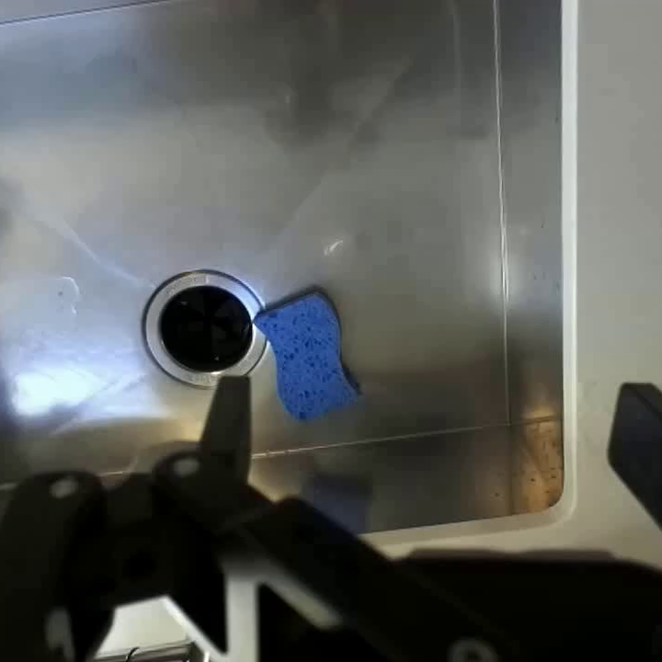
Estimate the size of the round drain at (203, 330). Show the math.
Physical span ≈ 11.4 cm
Opposite edges: (197, 272), (210, 387)
Span in pixels = √((210 − 197)² + (387 − 272)²) = 116 px
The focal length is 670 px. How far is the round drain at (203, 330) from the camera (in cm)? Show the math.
Depth = focal length × physical span / span in pixels = 670 × 11.4 / 116 = 65.8 cm
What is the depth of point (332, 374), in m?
0.637
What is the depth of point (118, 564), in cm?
11.2
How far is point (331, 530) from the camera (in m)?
0.093
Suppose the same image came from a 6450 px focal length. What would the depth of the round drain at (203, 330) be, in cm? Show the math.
Depth = focal length × physical span / span in pixels = 6450 × 11.4 / 116 = 633.9 cm
